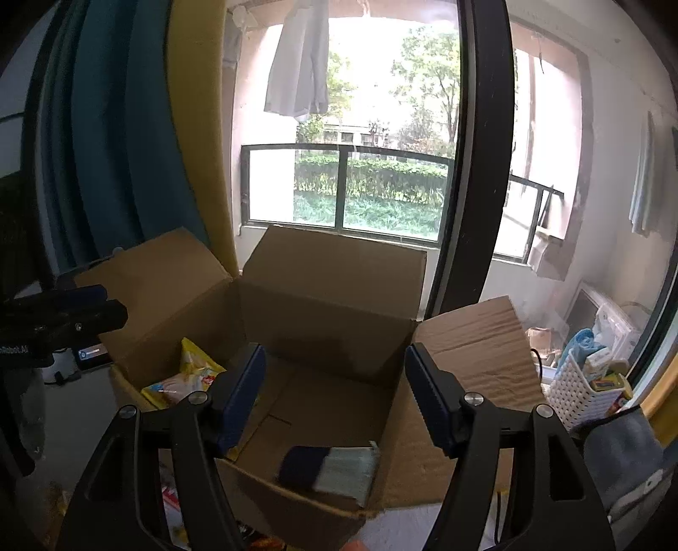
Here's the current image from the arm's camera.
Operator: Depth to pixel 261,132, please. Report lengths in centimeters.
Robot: 167 centimeters
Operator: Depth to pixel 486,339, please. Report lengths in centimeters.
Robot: 22 centimeters
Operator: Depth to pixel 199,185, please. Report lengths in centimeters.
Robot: 33 centimeters
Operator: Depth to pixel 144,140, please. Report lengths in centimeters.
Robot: 26 centimeters
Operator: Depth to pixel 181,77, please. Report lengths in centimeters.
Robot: 22 centimeters
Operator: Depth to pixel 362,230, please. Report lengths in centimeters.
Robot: 187 centimeters
